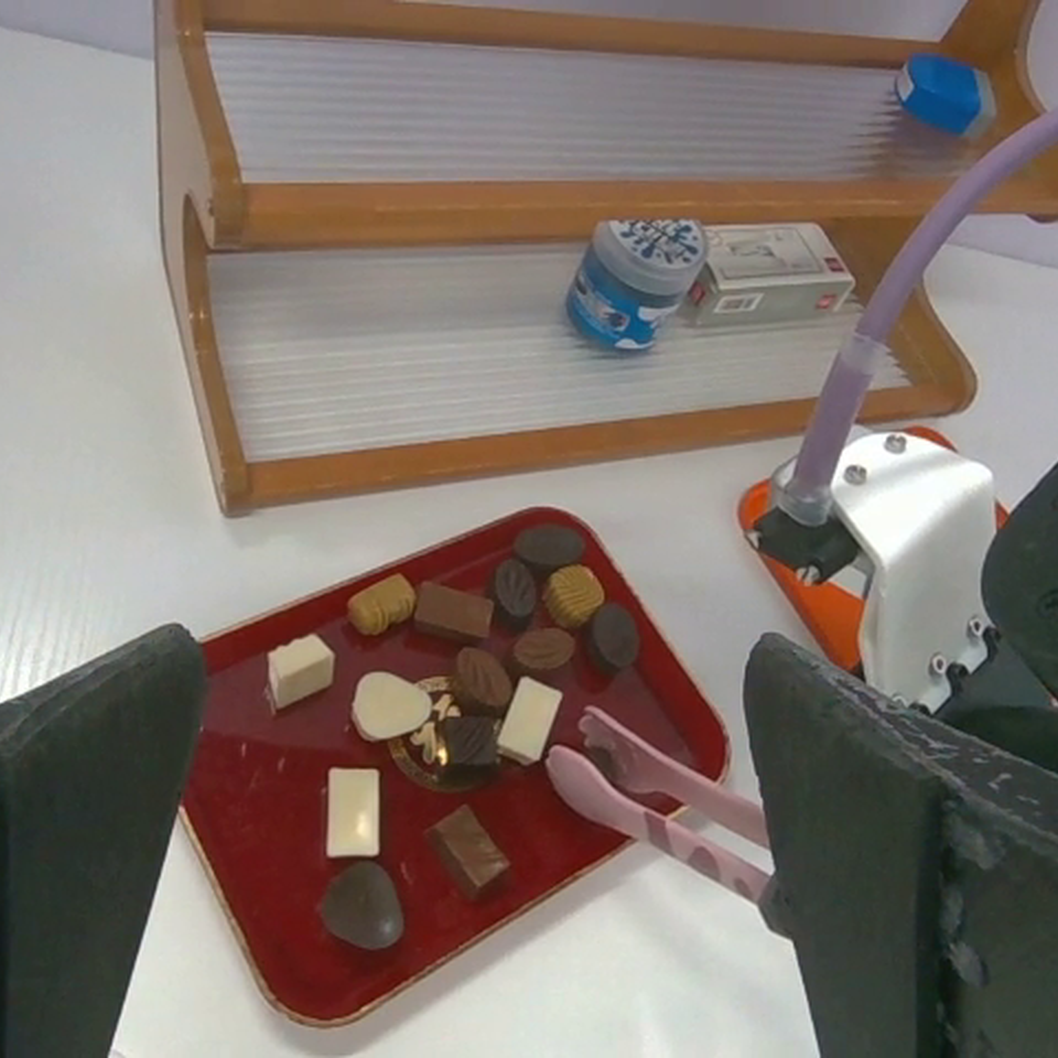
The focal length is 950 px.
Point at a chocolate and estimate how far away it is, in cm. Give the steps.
Pixel: (474, 860)
Edge pixels: (443, 819), (493, 886)
Apparent span = sqrt((493 - 443)^2 + (886 - 819)^2) = 84 px
Physical span: about 3.4 cm
Depth = focal length * physical span / apparent span = 950 * 3.4 / 84 = 38.5 cm
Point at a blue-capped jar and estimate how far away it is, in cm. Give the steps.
Pixel: (644, 254)
Edge pixels: (585, 257), (681, 296)
Apparent span = sqrt((681 - 585)^2 + (296 - 257)^2) = 104 px
Physical span: about 5.9 cm
Depth = focal length * physical span / apparent span = 950 * 5.9 / 104 = 53.9 cm
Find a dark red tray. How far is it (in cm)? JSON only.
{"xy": [267, 754], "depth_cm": 40.9}
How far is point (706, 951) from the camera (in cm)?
42.1
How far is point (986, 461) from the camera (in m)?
0.641
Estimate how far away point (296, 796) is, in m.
0.404
